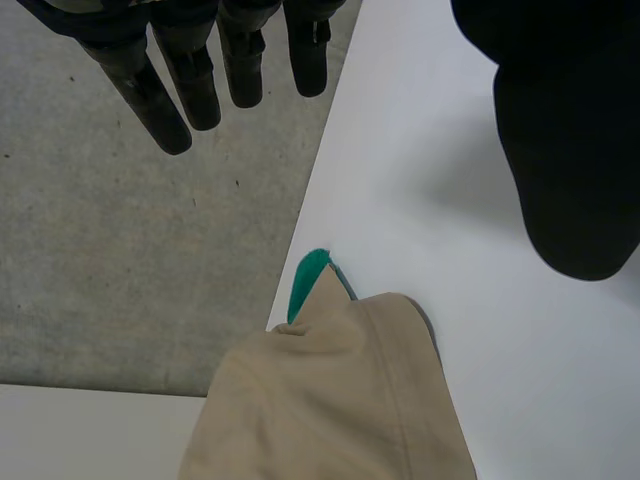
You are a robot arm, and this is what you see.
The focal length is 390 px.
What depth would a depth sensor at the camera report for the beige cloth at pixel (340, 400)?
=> 0.232 metres.
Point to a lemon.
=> I don't see any lemon in this image.
